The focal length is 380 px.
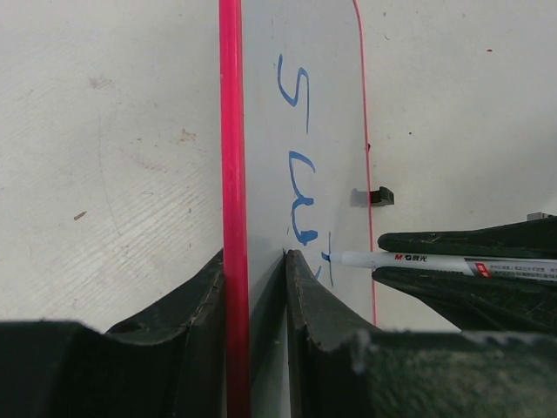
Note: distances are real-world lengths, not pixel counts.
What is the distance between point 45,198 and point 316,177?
273 mm

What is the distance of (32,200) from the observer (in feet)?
1.110

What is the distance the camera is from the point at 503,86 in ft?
1.533

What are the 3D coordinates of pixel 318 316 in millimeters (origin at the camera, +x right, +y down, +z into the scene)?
(9, 24, 83)

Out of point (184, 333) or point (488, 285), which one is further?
point (488, 285)

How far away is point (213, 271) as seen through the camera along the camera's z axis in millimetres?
116

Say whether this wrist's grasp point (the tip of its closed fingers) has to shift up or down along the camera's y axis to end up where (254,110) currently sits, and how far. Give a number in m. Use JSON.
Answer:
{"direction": "up", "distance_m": 0.053}

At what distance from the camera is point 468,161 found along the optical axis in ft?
1.463

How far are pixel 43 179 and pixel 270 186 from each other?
0.967 ft

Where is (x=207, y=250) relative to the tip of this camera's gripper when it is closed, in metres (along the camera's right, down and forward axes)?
(-0.063, 0.022, 0.219)

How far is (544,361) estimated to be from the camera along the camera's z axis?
3.3cm

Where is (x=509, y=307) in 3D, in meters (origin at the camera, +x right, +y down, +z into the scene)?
(0.092, 0.039, 0.149)

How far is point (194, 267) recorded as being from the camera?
364 millimetres

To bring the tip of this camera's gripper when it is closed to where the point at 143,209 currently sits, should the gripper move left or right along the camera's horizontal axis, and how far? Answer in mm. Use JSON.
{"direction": "left", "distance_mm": 123}

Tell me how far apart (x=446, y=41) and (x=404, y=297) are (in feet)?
1.013

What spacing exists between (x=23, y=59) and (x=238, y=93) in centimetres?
33.8

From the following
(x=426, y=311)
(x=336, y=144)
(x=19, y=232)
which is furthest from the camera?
(x=426, y=311)

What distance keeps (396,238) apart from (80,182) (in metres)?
0.296

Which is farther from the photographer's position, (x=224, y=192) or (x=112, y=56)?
(x=112, y=56)

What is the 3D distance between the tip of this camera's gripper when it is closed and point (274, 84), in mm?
69

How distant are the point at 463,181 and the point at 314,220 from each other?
0.321 metres

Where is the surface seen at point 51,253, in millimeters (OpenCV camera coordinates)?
(-206, 41, 337)

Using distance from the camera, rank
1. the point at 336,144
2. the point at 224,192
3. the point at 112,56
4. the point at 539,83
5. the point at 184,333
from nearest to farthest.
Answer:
the point at 184,333 < the point at 224,192 < the point at 336,144 < the point at 112,56 < the point at 539,83

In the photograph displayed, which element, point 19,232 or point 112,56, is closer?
point 19,232

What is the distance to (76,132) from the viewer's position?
1.155 ft

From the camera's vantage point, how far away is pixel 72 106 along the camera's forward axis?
1.160 feet

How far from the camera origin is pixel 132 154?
362 mm
